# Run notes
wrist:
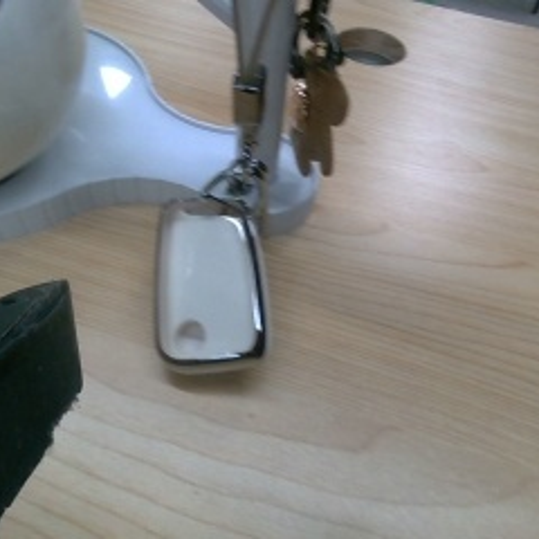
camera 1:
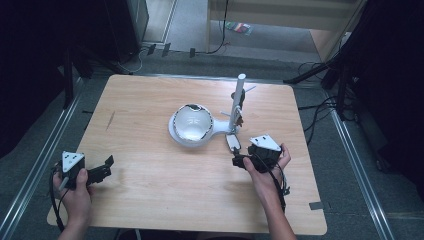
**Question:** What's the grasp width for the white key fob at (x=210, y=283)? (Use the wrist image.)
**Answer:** 0.039 metres

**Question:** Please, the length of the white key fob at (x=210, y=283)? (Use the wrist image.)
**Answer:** 0.064 metres

